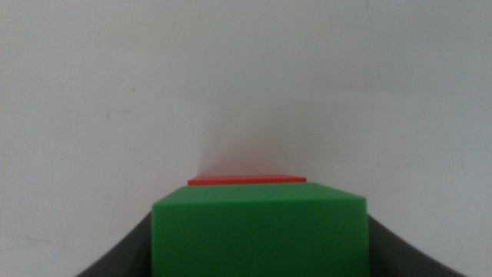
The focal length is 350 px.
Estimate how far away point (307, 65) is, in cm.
20.0
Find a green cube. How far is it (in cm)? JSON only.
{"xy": [272, 229], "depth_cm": 9.1}
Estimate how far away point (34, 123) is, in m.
0.185
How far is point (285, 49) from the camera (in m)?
0.199
